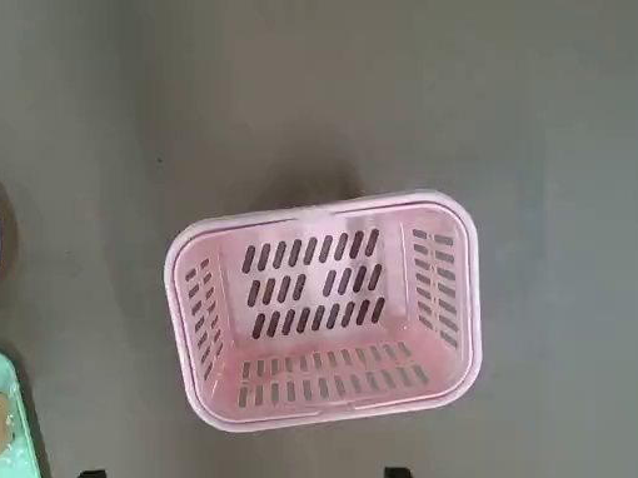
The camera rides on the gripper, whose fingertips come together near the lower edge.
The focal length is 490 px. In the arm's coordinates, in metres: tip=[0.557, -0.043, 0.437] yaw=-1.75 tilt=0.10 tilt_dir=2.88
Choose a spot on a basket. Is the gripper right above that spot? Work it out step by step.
Basket: at (324, 312)
Where the gripper would land: (273, 269)
Offset right in the picture ~ 0.061 m
Offset up in the picture ~ -0.053 m
Picture right, in the arm's axes = (cos(yaw), sin(yaw)) = (cos(-1.75), sin(-1.75)) = (-0.178, -0.984)
Picture up, in the arm's axes = (-sin(yaw), cos(yaw)) = (0.984, -0.178)
Move = offset right * picture right + offset up * picture up = 0.061 * (-0.178, -0.984) + (-0.053) * (0.984, -0.178) = (-0.063, -0.051) m
Target = tip + move = (0.557, -0.043) + (-0.063, -0.051) = (0.494, -0.094) m
Length of the move = sqrt((-0.063)**2 + (-0.051)**2) = 0.081 m
Lined up (within 0.02 m)? 0.081 >= 0.02, so no
